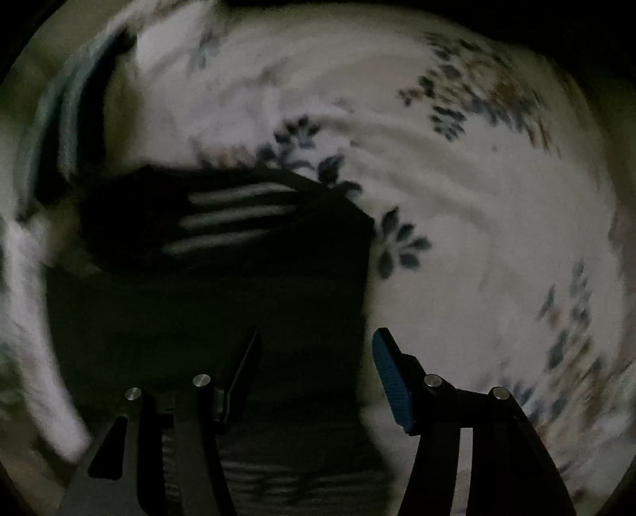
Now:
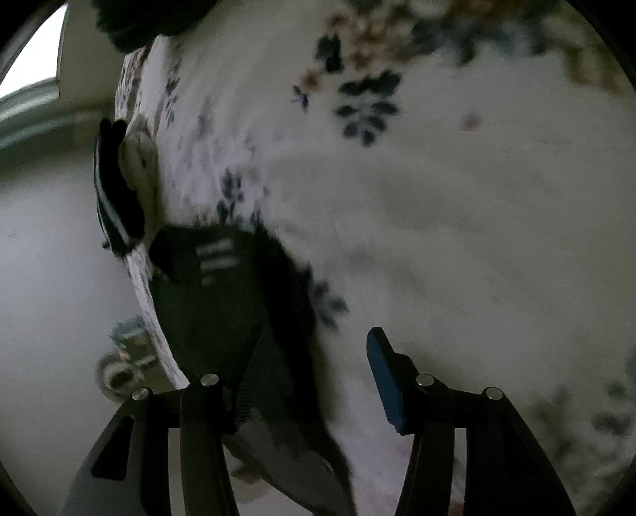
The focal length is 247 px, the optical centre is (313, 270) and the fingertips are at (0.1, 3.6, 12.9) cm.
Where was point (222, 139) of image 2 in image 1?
[297, 93]
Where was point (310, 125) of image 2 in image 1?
[409, 115]
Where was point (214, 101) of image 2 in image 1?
[293, 64]
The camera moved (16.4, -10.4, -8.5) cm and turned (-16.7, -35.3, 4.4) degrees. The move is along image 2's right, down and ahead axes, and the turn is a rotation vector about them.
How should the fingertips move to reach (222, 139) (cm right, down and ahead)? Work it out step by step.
Same point in image 1: (297, 93)
Lens distortion: too large to triangulate
Estimated depth: about 20.9 cm
Right of the camera: about -9.2 cm
Down from the camera: about -13.2 cm
Offset = (right, down, depth) - fingertips = (-9.2, -13.2, 20.9) - (0.1, 3.6, 12.9) = (-9.3, -16.8, 8.0) cm
Would closing now pinch that exact spot? no
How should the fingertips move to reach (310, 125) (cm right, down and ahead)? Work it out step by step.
Same point in image 1: (409, 115)
Lens distortion: too large to triangulate
Estimated depth: about 14.3 cm
Right of the camera: about -0.2 cm
Down from the camera: about -9.6 cm
Offset = (right, down, depth) - fingertips = (-0.2, -9.6, 14.3) - (0.1, 3.6, 12.9) = (-0.3, -13.2, 1.4) cm
Would closing now pinch that exact spot? no
